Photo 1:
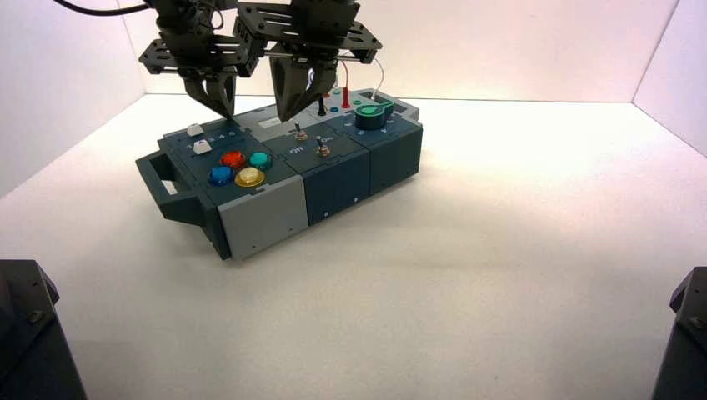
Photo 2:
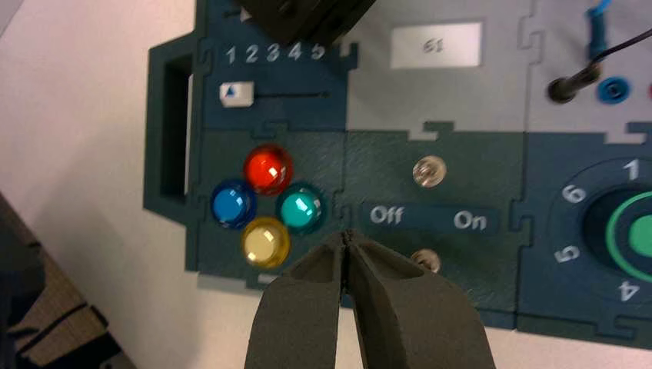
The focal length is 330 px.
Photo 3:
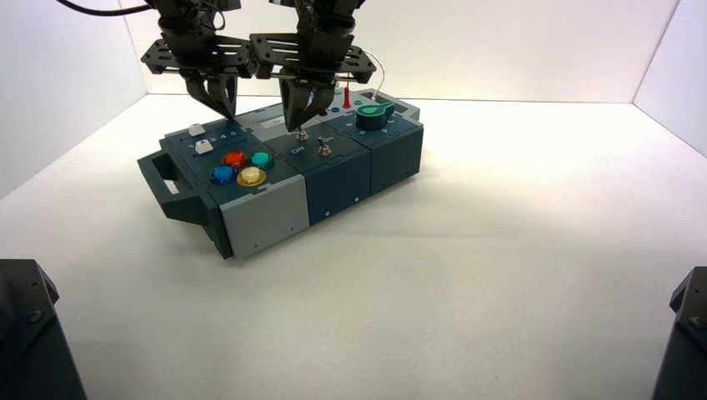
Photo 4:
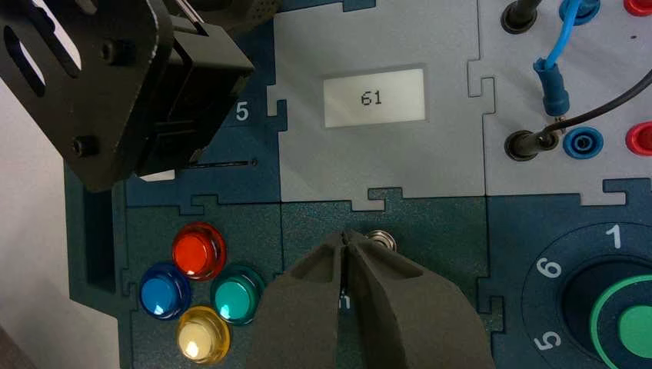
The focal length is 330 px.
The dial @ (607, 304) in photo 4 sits 12.0 centimeters from the camera.
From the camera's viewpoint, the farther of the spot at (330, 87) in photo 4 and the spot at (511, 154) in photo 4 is the spot at (330, 87) in photo 4.
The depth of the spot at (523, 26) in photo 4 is 14.3 centimeters.
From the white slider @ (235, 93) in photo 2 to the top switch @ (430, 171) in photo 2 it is 12.7 centimeters.
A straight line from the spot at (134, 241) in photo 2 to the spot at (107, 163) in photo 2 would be 9.0 centimeters long.
